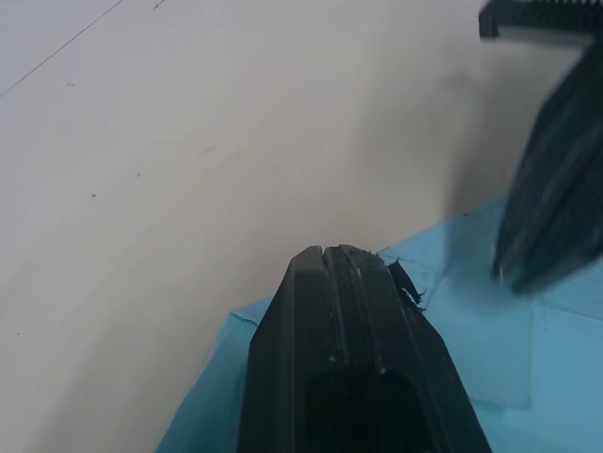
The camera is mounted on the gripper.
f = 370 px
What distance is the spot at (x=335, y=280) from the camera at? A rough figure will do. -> 7 centimeters, roughly.
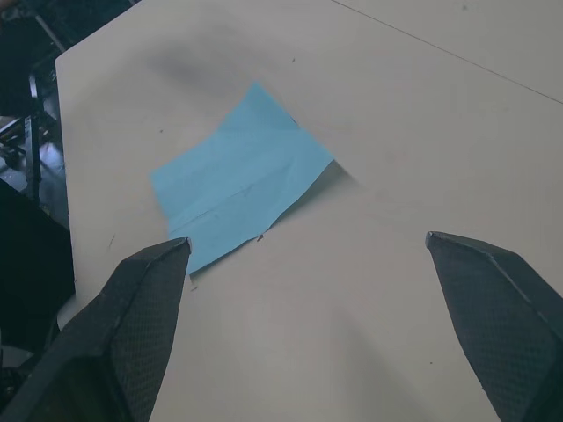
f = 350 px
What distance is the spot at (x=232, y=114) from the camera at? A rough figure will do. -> 34 centimeters, roughly.
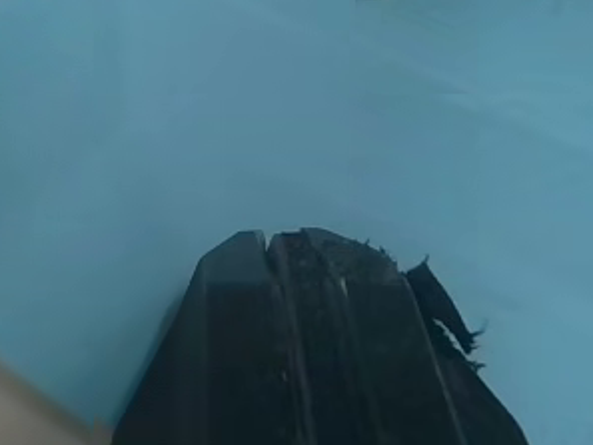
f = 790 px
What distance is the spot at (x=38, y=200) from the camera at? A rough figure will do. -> 9 centimeters, roughly.
